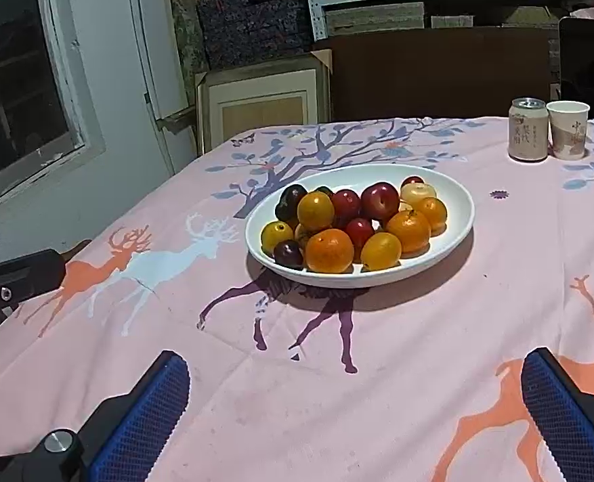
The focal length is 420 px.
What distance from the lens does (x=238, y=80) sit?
169.7cm

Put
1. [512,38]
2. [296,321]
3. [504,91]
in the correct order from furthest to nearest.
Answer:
[504,91] > [512,38] > [296,321]

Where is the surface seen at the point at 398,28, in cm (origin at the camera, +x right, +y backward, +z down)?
(36.5, -140.9, -81.3)

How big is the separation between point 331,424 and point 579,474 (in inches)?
8.93

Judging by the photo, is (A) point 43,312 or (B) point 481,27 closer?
(A) point 43,312

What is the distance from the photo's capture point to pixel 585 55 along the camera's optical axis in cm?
102.4

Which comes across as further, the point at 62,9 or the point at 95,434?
the point at 62,9

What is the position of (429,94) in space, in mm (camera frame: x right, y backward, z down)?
(480, -1420, -546)

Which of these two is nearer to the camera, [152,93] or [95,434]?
[95,434]

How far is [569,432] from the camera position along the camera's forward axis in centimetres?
7.2

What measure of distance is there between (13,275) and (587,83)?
150.9cm

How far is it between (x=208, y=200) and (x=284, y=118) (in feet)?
3.572

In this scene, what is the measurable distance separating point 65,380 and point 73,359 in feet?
0.101

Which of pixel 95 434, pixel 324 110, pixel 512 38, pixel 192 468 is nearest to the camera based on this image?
pixel 95 434

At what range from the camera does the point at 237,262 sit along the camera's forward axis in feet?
1.610

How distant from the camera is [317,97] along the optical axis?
1.564 meters

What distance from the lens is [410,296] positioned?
376 mm

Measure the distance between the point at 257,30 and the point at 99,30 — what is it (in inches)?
27.46

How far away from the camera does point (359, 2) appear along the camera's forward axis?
142.5 centimetres

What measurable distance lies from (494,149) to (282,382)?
53.1 cm

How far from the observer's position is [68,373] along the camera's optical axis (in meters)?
0.362

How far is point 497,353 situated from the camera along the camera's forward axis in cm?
28.4

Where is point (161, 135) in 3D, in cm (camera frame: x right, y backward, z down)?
(-61.4, -175.4, -46.1)
